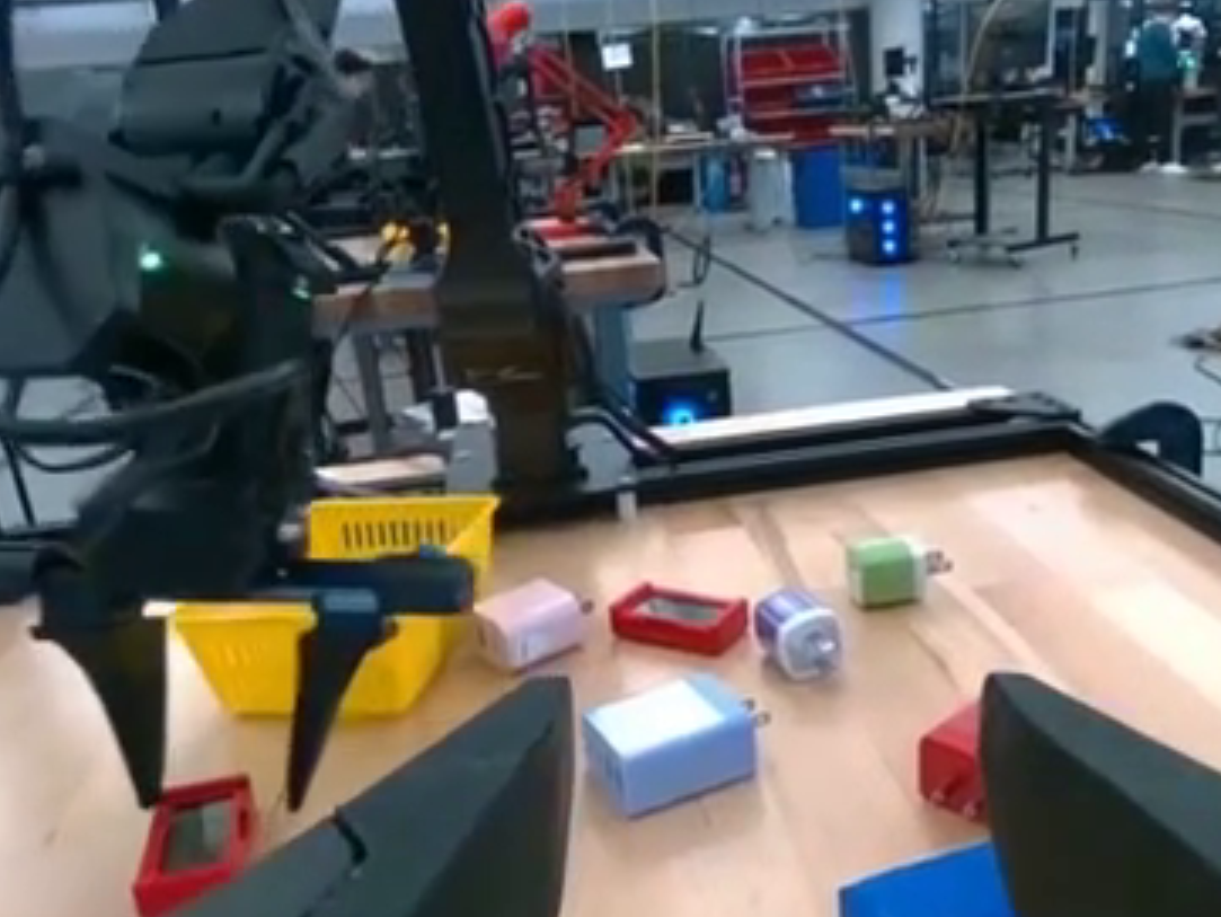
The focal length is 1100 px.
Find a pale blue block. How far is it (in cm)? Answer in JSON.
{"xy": [671, 735], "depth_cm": 41.2}
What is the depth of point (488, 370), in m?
0.675
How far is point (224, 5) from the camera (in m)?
0.413
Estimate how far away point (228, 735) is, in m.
0.493
